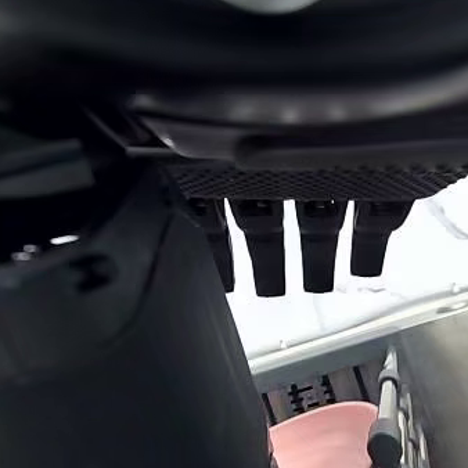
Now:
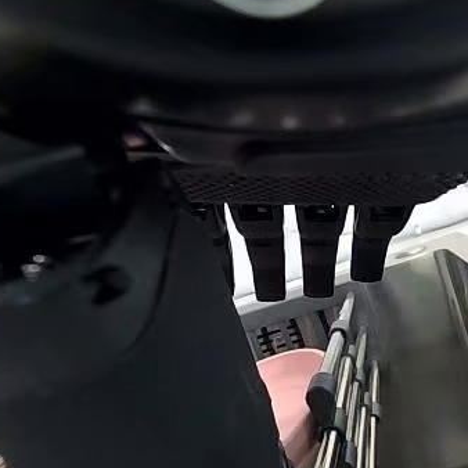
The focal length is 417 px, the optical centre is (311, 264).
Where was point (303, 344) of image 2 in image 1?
[336, 400]
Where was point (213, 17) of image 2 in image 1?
on the gripper
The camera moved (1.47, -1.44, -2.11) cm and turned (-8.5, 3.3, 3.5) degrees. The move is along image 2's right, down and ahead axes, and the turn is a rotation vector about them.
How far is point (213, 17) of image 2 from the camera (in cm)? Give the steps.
In image 1: it moves with the camera, so can't triangulate
Depth ≈ 4.9 cm
